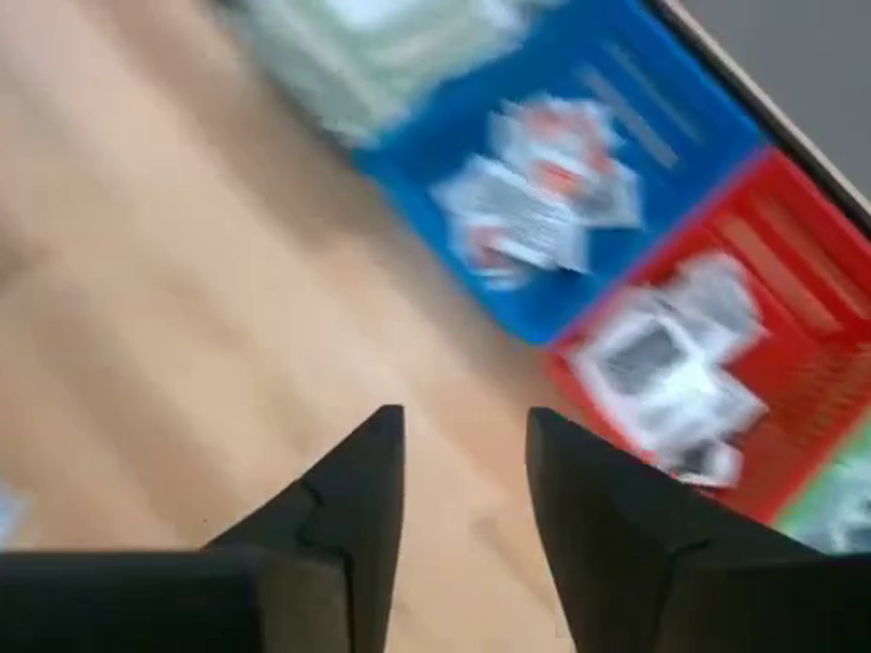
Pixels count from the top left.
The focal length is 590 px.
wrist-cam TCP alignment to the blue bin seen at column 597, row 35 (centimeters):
right by 8; up by 9
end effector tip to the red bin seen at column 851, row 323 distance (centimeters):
27
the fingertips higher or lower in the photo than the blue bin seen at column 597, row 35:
lower
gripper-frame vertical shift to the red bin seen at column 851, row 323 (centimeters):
down by 4
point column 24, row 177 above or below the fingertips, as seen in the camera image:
above
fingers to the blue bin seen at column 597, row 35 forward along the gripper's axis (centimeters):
23
